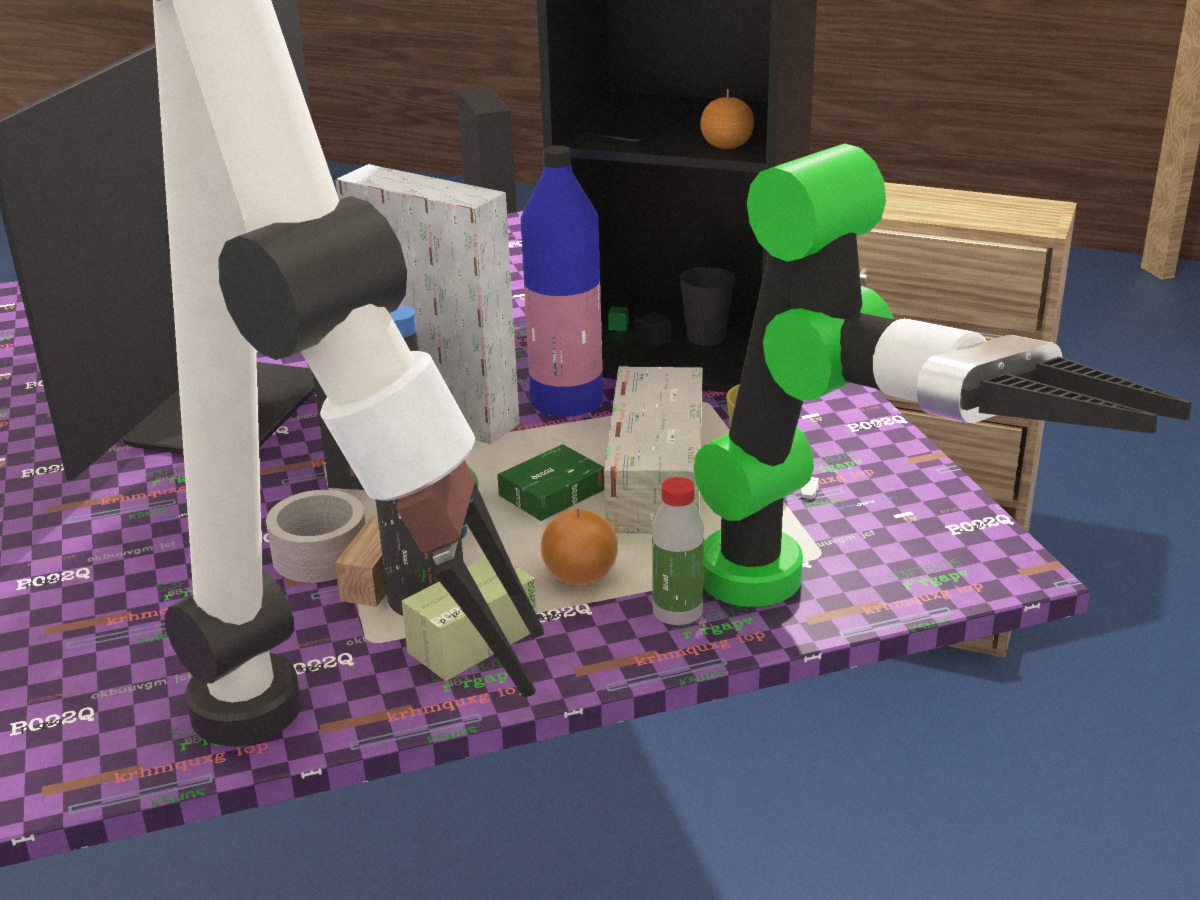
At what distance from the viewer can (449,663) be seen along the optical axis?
51.01 inches

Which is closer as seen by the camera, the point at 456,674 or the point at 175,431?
the point at 456,674

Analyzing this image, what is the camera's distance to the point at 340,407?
83.8 centimetres

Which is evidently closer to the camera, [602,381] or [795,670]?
[795,670]

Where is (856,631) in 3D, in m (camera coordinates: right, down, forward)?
(0.238, 0.168, 1.351)

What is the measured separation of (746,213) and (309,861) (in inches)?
50.33

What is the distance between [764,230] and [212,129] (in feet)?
1.505

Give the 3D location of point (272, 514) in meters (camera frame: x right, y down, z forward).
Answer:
(-0.328, 0.065, 1.461)

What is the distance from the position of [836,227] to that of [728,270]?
779 mm

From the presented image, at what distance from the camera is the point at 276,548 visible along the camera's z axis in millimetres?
1437

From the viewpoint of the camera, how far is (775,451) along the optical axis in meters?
1.314

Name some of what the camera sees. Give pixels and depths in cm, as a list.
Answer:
- bottle (562, 291): 164.1 cm
- cup (706, 303): 181.4 cm

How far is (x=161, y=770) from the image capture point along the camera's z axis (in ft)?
3.975

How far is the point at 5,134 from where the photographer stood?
131.4 centimetres

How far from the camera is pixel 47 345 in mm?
1408

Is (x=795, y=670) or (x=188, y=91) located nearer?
(x=188, y=91)

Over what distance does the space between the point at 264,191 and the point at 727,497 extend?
0.637 meters

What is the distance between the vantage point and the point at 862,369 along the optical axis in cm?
116.3
